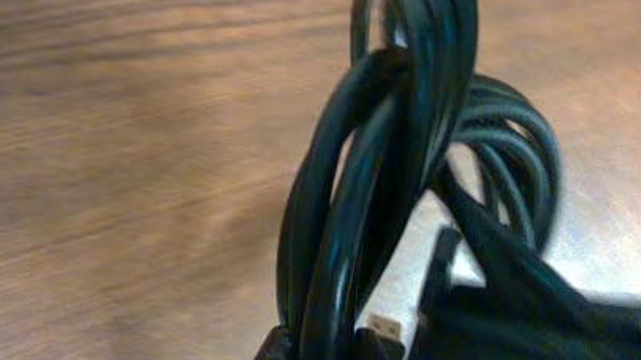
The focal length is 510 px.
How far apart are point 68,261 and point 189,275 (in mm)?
51

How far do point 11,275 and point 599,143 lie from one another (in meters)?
0.342

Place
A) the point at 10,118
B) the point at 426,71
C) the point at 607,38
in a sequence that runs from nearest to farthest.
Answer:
the point at 426,71
the point at 10,118
the point at 607,38

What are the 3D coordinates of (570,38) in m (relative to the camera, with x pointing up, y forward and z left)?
(0.095, 0.337, -0.168)

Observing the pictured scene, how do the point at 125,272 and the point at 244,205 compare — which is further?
the point at 244,205

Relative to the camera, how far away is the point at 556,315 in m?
0.092

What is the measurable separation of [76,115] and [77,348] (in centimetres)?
10.0

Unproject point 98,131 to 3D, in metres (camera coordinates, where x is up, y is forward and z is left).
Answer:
(0.022, 0.228, 0.098)

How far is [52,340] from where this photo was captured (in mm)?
213

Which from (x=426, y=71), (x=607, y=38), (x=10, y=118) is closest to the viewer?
(x=426, y=71)

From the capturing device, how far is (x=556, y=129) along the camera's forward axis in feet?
1.059

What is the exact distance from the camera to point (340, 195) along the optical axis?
0.295ft

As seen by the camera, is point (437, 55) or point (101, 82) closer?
point (437, 55)

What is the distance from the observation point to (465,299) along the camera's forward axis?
0.333 feet

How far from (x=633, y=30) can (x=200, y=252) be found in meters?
0.338

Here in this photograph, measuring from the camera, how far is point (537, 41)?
1.070 ft

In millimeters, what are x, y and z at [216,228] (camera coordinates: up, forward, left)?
(-23, 242, 49)

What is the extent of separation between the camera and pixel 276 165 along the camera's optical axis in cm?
25.5

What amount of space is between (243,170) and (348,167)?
0.539 feet

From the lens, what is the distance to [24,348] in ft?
0.688

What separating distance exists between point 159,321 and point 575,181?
262 mm

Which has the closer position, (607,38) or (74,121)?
(74,121)

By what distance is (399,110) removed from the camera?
9.2 cm
